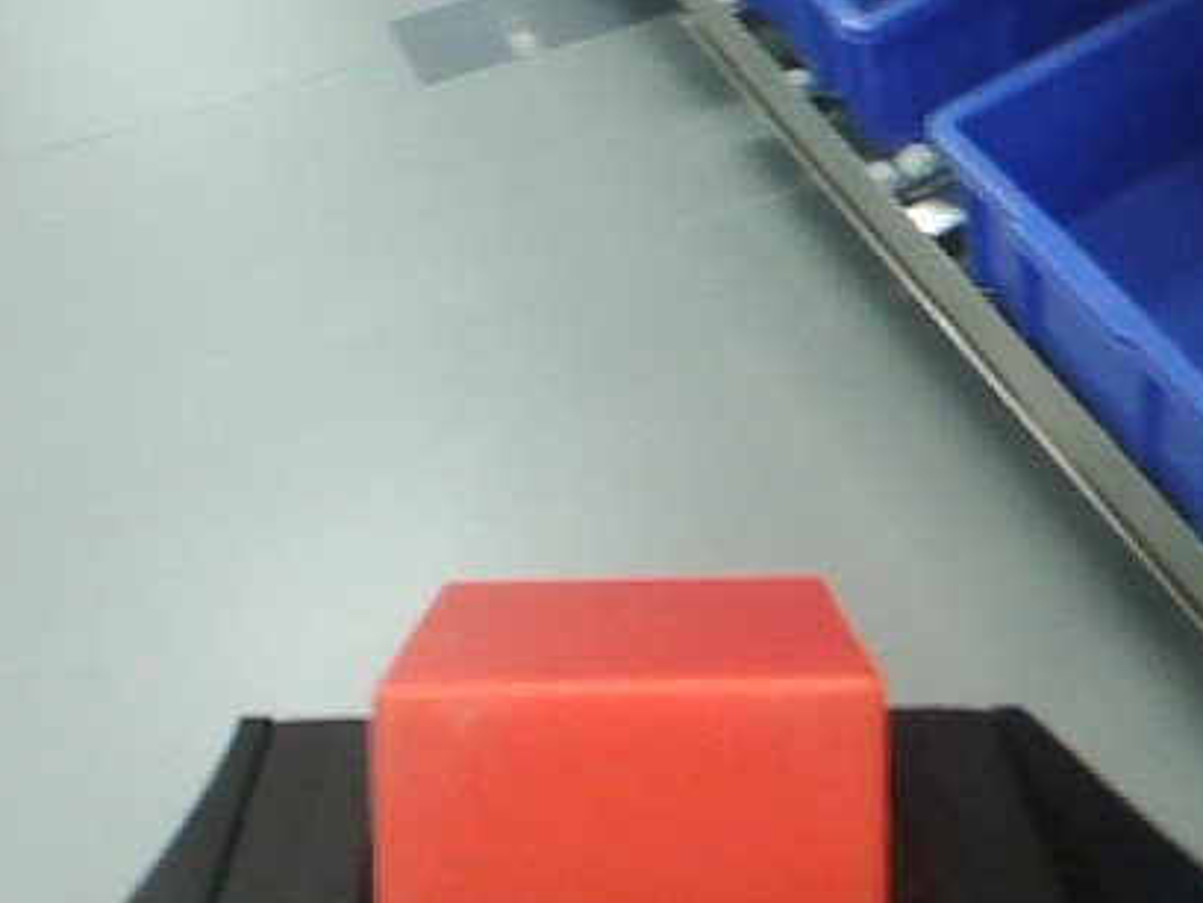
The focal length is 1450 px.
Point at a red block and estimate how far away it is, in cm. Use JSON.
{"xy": [633, 775], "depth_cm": 9.6}
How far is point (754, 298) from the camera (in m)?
1.416
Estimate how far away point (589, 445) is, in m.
1.260
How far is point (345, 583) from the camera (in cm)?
124.3
